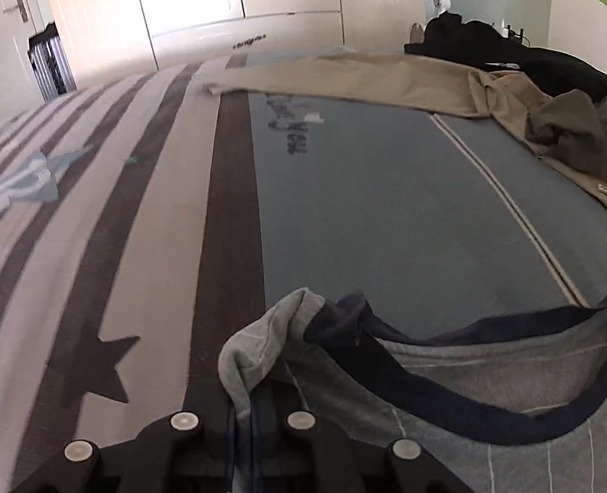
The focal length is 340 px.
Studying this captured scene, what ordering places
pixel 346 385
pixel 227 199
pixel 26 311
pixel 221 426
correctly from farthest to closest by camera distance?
pixel 227 199 > pixel 26 311 > pixel 346 385 > pixel 221 426

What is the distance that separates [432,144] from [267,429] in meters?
0.352

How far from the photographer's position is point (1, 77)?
4.327 feet

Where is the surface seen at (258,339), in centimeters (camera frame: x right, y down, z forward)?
(-1.3, 2.8, 10.0)

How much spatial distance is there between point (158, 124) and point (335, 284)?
0.345 metres

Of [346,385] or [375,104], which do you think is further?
[375,104]

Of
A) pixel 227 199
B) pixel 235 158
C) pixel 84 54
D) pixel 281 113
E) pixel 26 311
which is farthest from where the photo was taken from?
pixel 84 54

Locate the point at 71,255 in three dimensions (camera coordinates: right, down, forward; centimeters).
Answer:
(-18.8, 0.5, 23.1)

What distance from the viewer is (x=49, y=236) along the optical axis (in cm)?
25.0

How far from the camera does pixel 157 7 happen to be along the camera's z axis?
101.1cm

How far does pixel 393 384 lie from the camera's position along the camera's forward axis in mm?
129

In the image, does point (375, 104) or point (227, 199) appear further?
point (375, 104)

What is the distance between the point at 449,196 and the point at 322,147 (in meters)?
0.135

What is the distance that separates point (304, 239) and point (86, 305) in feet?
0.522

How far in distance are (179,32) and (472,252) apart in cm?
136.6

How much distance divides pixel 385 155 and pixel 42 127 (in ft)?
2.067

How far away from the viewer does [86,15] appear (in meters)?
0.939

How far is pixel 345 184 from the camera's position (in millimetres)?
291

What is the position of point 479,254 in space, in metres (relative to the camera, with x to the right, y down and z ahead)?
(0.132, 0.004, 0.231)

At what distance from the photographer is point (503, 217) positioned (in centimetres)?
26.2

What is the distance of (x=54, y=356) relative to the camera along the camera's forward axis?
0.536 ft

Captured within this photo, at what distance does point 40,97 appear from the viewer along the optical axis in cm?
151.3

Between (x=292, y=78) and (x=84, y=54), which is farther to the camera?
(x=84, y=54)
